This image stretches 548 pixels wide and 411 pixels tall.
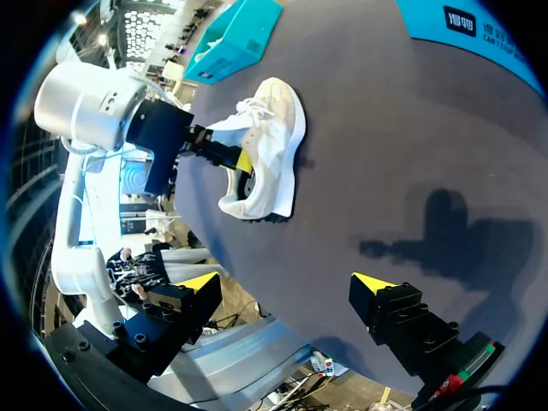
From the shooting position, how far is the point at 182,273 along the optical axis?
1.45m

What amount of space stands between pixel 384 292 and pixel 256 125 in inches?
10.50

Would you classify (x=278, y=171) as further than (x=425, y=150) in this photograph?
Yes

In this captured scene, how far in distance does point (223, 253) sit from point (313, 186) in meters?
0.36

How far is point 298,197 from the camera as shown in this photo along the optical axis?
0.33m

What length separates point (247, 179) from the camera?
1.077 ft

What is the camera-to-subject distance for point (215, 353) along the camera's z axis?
43.4 centimetres

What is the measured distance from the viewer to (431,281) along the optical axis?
17.6cm

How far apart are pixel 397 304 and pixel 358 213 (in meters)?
0.20

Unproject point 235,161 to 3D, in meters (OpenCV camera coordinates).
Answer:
(-0.075, -0.072, 0.249)

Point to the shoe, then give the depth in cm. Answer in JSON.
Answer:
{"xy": [270, 145], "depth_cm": 26.8}

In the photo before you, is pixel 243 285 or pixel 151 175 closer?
pixel 151 175

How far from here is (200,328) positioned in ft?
0.24

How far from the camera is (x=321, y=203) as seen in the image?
11.64 inches

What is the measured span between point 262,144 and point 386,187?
0.19m

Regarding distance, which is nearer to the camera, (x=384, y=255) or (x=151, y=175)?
(x=151, y=175)

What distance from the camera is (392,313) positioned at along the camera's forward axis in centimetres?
6.0

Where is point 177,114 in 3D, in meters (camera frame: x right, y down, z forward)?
(-0.132, -0.117, 0.167)
